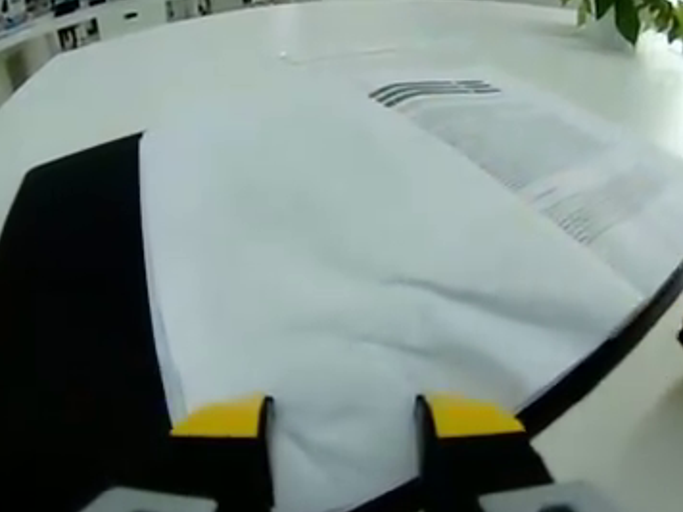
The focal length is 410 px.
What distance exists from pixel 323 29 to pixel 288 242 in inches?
21.11

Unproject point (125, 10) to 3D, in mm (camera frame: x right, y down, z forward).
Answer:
(-1187, -1293, 1657)

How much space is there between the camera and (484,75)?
365 mm

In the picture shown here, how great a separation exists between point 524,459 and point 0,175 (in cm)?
41.3

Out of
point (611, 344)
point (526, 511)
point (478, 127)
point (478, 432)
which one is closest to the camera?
point (526, 511)

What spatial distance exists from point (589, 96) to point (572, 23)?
73.5 centimetres

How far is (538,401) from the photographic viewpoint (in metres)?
0.127

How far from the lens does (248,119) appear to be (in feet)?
0.965

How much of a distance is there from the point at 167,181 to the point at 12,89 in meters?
2.841

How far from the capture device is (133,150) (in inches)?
10.78

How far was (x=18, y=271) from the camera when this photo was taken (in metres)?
0.177

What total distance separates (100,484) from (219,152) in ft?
0.703

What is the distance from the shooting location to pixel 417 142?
0.247 m

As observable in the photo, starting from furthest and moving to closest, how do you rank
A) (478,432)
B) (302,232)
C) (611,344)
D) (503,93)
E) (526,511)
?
1. (503,93)
2. (302,232)
3. (611,344)
4. (478,432)
5. (526,511)

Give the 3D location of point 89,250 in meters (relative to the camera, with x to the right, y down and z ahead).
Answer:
(-0.137, 0.000, 0.190)

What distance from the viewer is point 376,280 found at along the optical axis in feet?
0.544

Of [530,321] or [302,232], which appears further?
[302,232]

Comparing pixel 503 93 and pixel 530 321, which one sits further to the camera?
pixel 503 93

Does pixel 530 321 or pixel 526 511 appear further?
pixel 530 321

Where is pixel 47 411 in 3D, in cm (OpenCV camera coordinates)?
(-11.5, 6.5, 12.0)

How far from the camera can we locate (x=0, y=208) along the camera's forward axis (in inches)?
8.88

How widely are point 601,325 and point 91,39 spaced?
5.358 meters

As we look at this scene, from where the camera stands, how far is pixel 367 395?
0.128 metres
